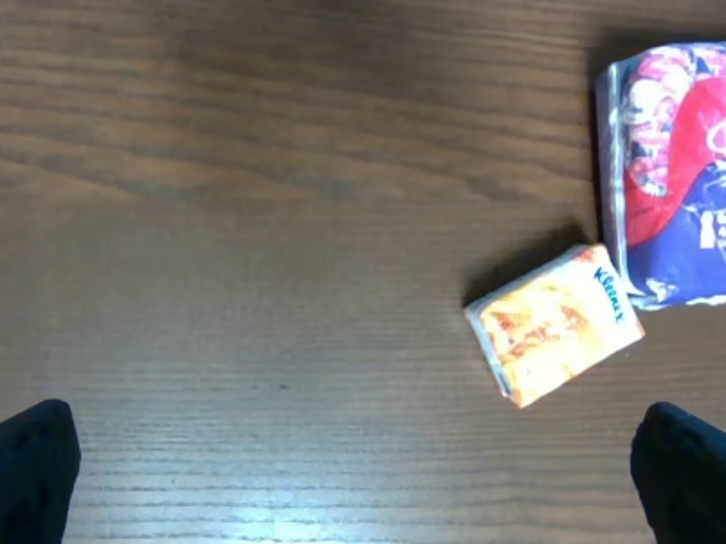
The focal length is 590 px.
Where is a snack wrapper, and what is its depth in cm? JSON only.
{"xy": [553, 323], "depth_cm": 28.4}
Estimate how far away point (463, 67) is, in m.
0.32
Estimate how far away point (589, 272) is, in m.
0.29
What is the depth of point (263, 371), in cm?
28.7
